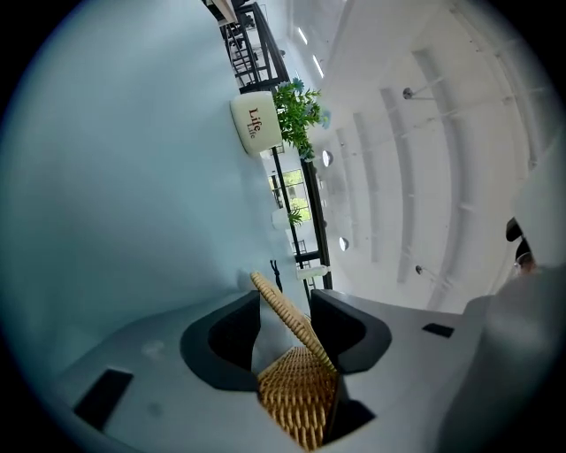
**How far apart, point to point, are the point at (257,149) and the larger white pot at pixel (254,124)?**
2.1 inches

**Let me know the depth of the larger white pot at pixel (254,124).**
7.9 inches

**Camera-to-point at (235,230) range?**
5.9 inches

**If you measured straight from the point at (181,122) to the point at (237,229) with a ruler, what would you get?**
4.8 inches

